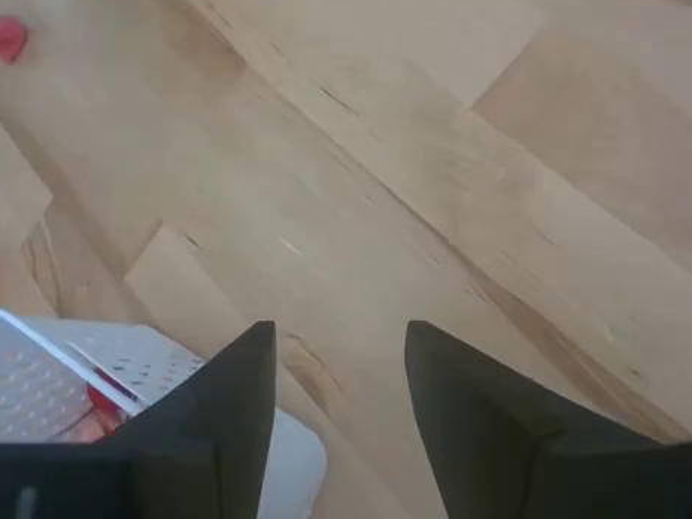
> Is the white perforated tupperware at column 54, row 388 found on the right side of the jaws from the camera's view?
no
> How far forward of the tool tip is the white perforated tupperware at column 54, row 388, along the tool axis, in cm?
10.3 centimeters along the approach axis.
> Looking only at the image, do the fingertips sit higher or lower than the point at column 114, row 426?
In the image, the fingertips appear higher than the point at column 114, row 426.
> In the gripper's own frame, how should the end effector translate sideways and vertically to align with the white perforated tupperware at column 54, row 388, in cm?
Move the gripper 13.3 centimeters to the left and 8.9 centimeters down.
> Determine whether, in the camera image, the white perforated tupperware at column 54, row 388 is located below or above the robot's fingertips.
The white perforated tupperware at column 54, row 388 appears below the robot's fingertips in the camera image.
